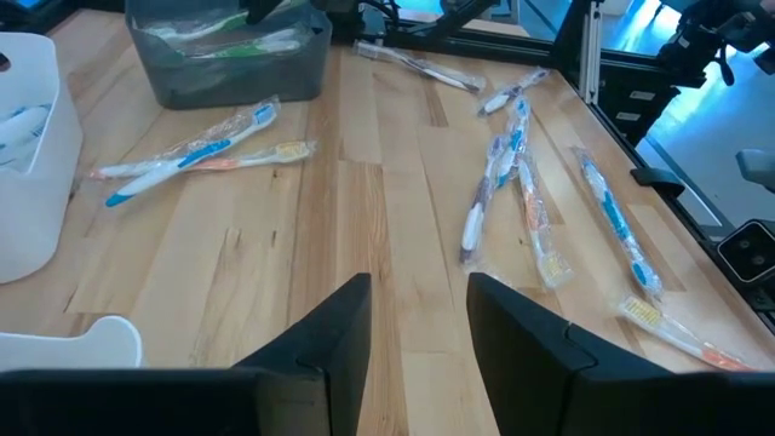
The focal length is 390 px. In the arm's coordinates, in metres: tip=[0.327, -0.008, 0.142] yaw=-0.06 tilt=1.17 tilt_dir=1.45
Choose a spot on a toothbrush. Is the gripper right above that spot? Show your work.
Toothbrush: at (264, 114)
Where the gripper would land: below the image
Gap right in the image ≈ -0.122 m
Gap up in the image ≈ 0.296 m
Image right, in the arm's axes = (cos(yaw), sin(yaw)) = (cos(-0.06), sin(-0.06)) = (0.998, -0.060)
Image up, in the arm's axes = (-sin(yaw), cos(yaw)) = (0.060, 0.998)
Move = gap right · image right + gap up · image up = -0.122 · (0.998, -0.060) + 0.296 · (0.060, 0.998) = (-0.104, 0.303) m
Goal = tip + move = (0.327, -0.008) + (-0.104, 0.303) = (0.223, 0.295) m
Length of the move = √((-0.104)² + 0.303²) = 0.320 m
Lined up (within 0.02 m)? 0.320 ≥ 0.02, so no
